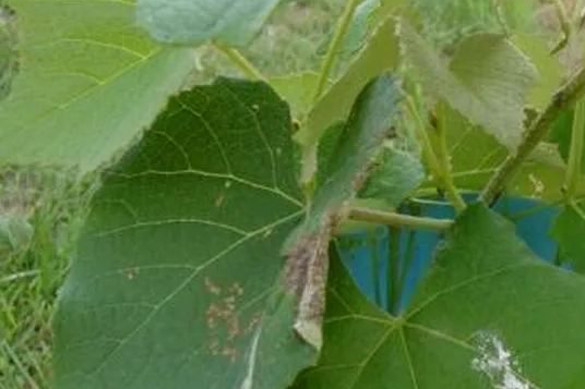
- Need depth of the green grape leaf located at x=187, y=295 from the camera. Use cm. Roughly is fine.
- Somewhere near 63 centimeters.
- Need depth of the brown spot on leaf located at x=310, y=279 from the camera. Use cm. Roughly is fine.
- Somewhere near 60 centimeters.
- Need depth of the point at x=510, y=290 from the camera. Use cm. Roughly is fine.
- Somewhere near 62 centimeters.
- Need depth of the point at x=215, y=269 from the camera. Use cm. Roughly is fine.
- Somewhere near 64 centimeters.
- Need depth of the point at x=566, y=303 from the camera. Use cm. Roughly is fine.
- Somewhere near 62 centimeters.
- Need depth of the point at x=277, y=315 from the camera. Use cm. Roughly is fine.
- Somewhere near 61 centimeters.
